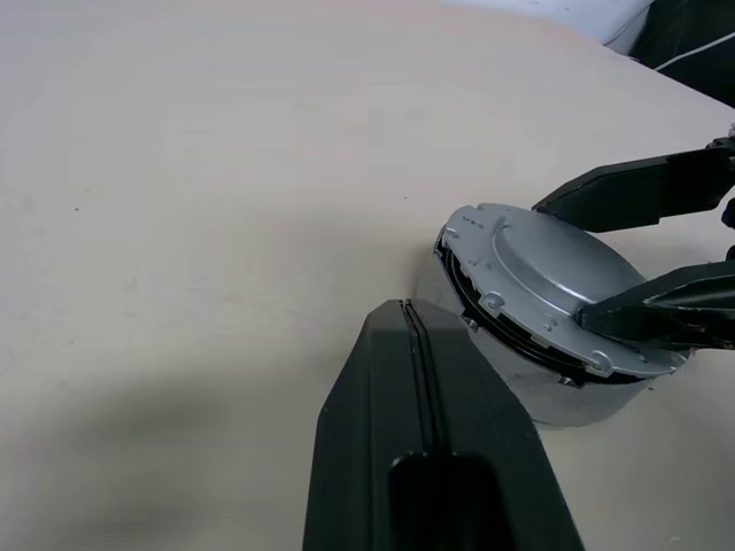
Q1. What's the spatial distance between the spot at (396, 302) and the spot at (603, 316)? (Unit: cm) Leave out the unit.
A1. 7.9

Q2. Camera-to-spot at (488, 325) range? (Unit: cm) Leave out the unit.
A2. 14.7

Q3. From the spot at (488, 325), how far is the spot at (492, 278)? (Unit: cm) Leave out the unit.
A3. 1.6

Q4. 16 cm — is the spot at (396, 302) closer than that to the camera? (Y/N)
A4. Y.

Q5. which one is more distant the spot at (603, 316) or the spot at (474, 241)
A5. spot at (474, 241)

